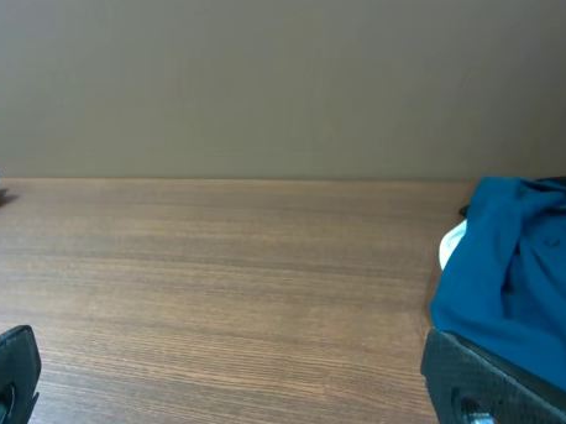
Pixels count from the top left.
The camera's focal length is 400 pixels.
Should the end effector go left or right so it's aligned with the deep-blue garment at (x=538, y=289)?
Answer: right
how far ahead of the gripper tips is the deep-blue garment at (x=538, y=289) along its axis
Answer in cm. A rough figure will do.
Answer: 19 cm
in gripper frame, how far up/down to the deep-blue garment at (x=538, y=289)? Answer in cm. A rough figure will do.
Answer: down: 13 cm
